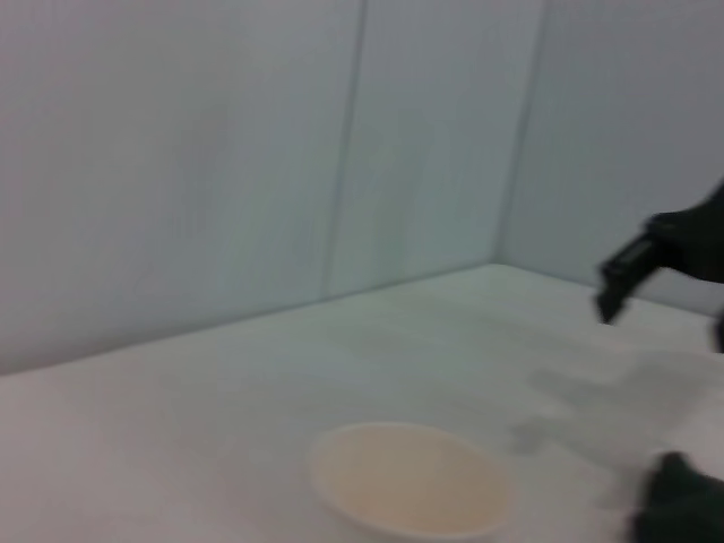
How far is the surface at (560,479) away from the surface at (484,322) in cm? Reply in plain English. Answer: Close to 28.8 cm.
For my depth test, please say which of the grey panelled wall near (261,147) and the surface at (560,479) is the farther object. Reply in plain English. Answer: The more distant is the grey panelled wall near (261,147).
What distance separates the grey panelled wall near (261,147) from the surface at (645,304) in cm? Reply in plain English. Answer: Around 53.8 cm, point to point.
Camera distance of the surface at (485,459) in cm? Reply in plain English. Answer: I'd say 25.3 cm.
